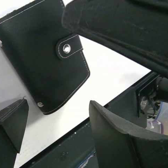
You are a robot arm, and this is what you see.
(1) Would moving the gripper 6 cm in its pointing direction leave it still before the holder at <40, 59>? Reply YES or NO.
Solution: NO
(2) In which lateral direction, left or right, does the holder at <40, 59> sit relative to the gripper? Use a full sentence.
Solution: Aligning the TCP with the holder at <40, 59> requires a shift to the left.
